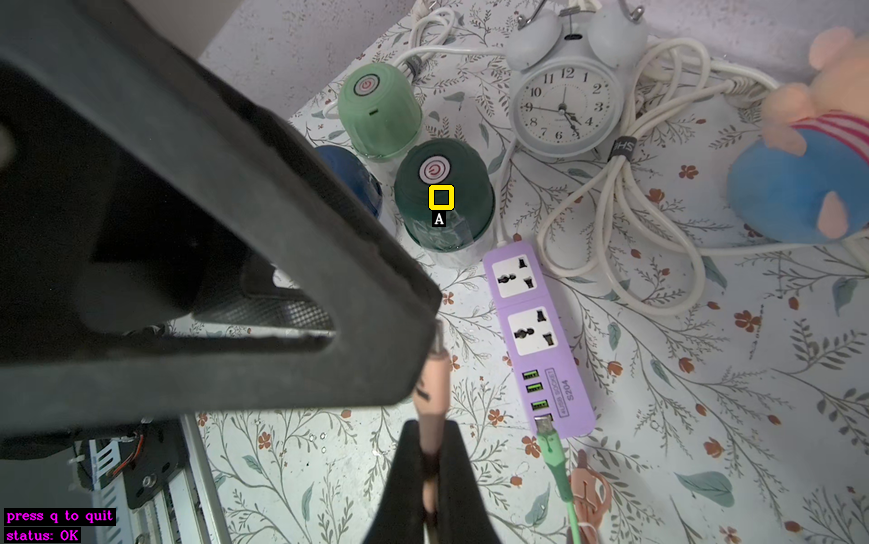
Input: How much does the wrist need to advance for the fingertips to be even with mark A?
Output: 6.9 inches.
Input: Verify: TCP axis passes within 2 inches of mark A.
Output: Yep.
